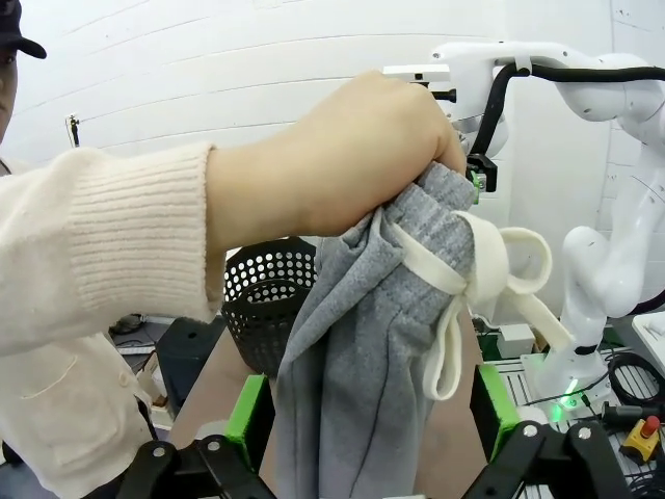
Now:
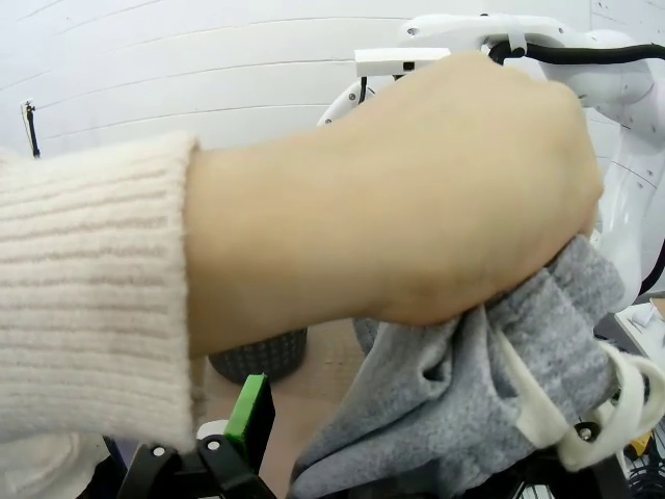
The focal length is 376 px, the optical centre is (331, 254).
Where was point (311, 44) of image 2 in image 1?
[341, 61]
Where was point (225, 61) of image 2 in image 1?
[261, 79]
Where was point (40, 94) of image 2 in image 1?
[82, 108]
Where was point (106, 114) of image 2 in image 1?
[148, 128]
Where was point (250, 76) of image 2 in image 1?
[285, 92]
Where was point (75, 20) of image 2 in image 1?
[115, 38]
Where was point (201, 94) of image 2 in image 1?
[238, 109]
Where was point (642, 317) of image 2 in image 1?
[659, 325]
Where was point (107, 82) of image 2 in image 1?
[149, 98]
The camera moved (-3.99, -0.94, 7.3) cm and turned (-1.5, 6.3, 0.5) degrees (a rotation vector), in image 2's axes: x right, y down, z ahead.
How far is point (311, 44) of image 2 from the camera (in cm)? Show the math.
In image 1: (341, 61)
Lens distortion: too large to triangulate
Estimated depth: about 137.6 cm
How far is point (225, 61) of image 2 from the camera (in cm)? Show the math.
In image 1: (261, 79)
Lens distortion: too large to triangulate
Estimated depth: about 140.2 cm
